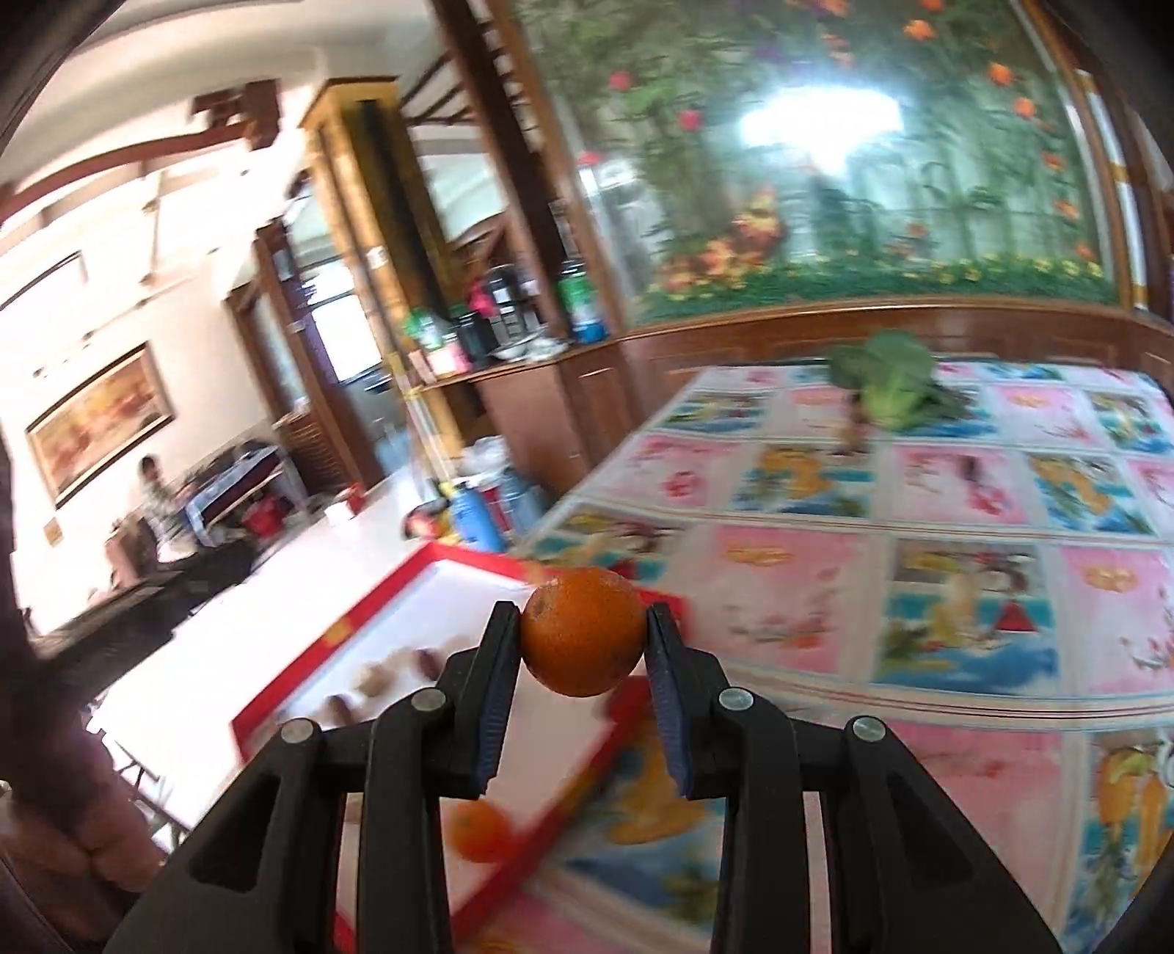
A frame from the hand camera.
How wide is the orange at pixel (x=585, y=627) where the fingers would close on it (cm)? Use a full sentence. The orange at pixel (x=585, y=627) is approximately 3.1 centimetres in width.
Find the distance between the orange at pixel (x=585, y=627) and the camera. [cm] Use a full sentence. In this image, the depth of the orange at pixel (x=585, y=627) is roughly 10.2 centimetres.
